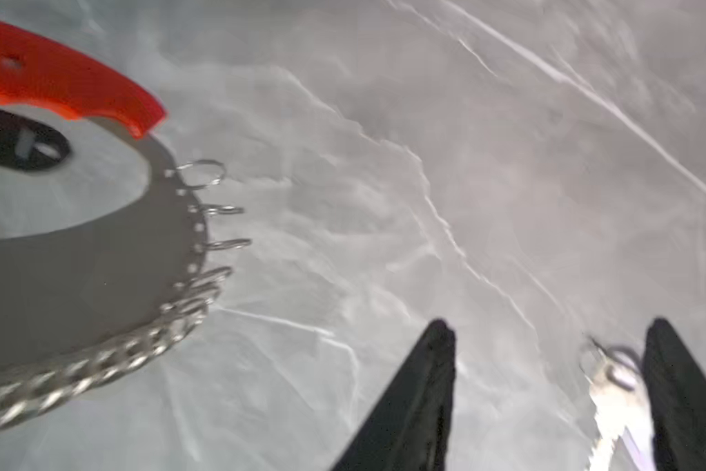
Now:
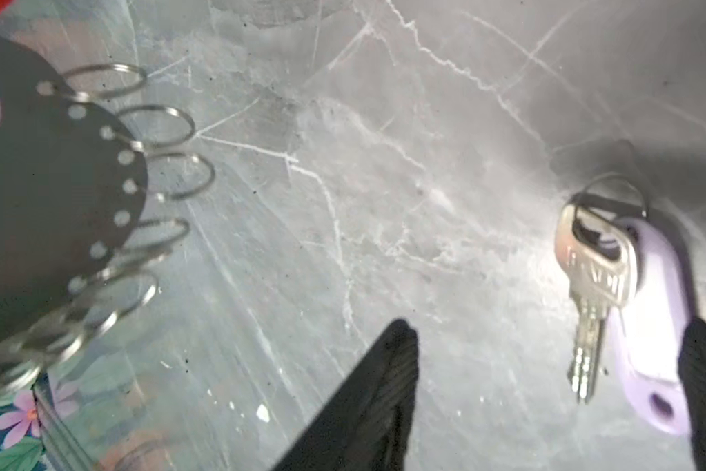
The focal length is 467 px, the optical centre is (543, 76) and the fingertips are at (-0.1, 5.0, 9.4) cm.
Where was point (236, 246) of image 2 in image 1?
[221, 415]
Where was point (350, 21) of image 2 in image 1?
[415, 241]
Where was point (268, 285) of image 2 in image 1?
[250, 453]
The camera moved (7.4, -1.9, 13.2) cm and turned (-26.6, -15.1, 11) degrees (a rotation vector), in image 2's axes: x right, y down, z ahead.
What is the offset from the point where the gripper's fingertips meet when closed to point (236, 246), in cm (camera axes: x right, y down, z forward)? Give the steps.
In image 1: (221, 415)
Lens distortion: small
Without the rotation = (221, 415) rotated by (26.6, 15.1, -11) degrees = (450, 164)
Shift in x = 450 − 236 = 214 px
Pixels from centre = 450 − 543 = -93 px
Depth = (focal length × move right − pixels from centre × move ahead) / shift = (467 × 7.4 − (-93) × 13.2) / 214 = (3455.8 − (-1227.6)) / 214 = 4683.4 / 214 = 21.9 cm
Right of the camera ≈ -14.6 cm
Down from the camera ≈ 7.5 cm
Offset = (right, down, depth) − fingertips = (-14.6, 7.5, 21.9) − (-0.1, 5.0, 9.4) = (-14.5, 2.5, 12.5) cm
Between the fingers? no
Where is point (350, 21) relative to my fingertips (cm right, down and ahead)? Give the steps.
In image 1: (415, 241)
Lens distortion: small
Without the rotation = (415, 241) rotated by (26.6, 15.1, -11) degrees = (557, 24)
Shift in x = 557 − 350 = 207 px
Pixels from centre = 557 − 543 = 14 px
Depth = (focal length × move right − pixels from centre × move ahead) / shift = (467 × 7.4 − 14 × 13.2) / 207 = (3455.8 − 184.8) / 207 = 3271 / 207 = 15.8 cm
Right of the camera = (x − centre x) × depth / focal length = (350 − 543) × 15.8 / 467 = -6.5 cm
Down from the camera = (y − centre y) × depth / focal length = (21 − 76) × 15.8 / 467 = -1.9 cm
Offset = (right, down, depth) − fingertips = (-6.5, -1.9, 15.8) − (-0.1, 5.0, 9.4) = (-6.4, -6.9, 6.4) cm
Between the fingers? no
